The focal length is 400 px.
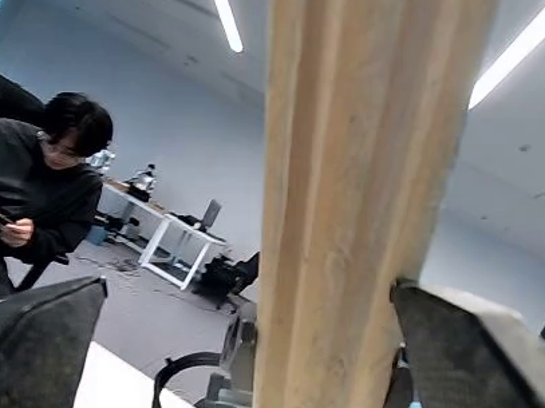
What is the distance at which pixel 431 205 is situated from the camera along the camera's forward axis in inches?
3.88

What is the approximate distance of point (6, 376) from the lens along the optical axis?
5.5 cm

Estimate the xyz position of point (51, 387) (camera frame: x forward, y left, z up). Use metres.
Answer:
(0.068, 0.040, -0.033)

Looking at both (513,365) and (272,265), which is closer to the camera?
(513,365)

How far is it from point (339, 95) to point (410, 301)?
47 mm

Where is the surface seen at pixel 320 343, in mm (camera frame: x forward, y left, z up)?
(111, -13, -39)

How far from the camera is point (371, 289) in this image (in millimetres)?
104

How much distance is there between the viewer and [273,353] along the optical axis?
115 mm

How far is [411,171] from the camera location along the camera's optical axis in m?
0.097

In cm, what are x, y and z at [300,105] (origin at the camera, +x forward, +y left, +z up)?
(9.5, -0.6, 2.2)

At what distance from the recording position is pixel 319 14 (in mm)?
91

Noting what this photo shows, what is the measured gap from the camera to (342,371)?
0.374 feet

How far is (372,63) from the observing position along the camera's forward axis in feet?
0.301

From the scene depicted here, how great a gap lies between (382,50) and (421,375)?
0.224 ft

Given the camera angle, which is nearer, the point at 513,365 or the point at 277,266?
the point at 513,365

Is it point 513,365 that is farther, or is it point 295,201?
point 295,201

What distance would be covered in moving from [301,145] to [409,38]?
0.030 meters

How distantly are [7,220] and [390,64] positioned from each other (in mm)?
1178

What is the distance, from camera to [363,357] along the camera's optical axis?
0.367 feet

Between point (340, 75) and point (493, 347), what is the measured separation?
0.061 m
